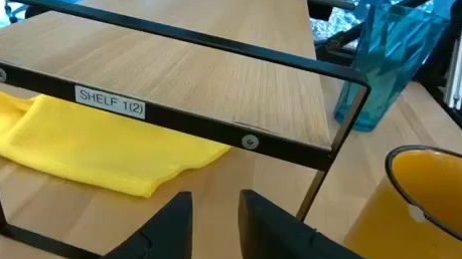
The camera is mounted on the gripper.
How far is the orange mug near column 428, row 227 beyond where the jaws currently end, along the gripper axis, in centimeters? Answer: 6.2 centimeters
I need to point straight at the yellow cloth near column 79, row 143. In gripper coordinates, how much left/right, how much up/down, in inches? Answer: left: 4.6 inches, down: 1.8 inches
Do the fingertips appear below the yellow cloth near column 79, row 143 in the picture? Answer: yes
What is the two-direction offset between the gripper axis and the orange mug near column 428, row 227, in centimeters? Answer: right: 12.8 centimeters, down: 4.8 centimeters
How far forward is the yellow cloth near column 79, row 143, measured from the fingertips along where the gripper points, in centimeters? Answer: 20.6 centimeters
